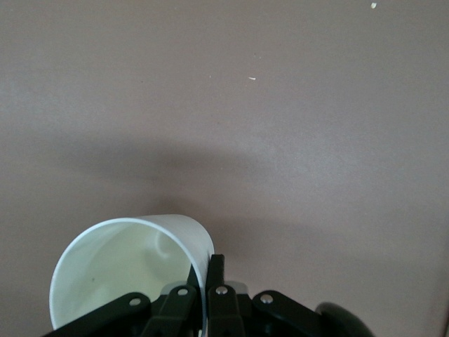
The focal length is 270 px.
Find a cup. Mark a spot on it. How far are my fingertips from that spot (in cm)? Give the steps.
Where the fingertips would meet: pixel (208, 268), depth: about 16.4 cm
Cup: pixel (123, 255), depth: about 19.0 cm
Ahead = object depth - fingertip depth = 19.0 - 16.4 = 2.6 cm
Right of the fingertips: about -6.1 cm
Down from the fingertips: about 0.1 cm
Straight-line distance = sqrt(ahead^2 + right^2 + down^2) = sqrt(2.6^2 + (-6.1)^2 + 0.1^2) = 6.6 cm
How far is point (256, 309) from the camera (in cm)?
10.6
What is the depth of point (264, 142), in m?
0.249
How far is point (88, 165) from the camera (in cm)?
25.7
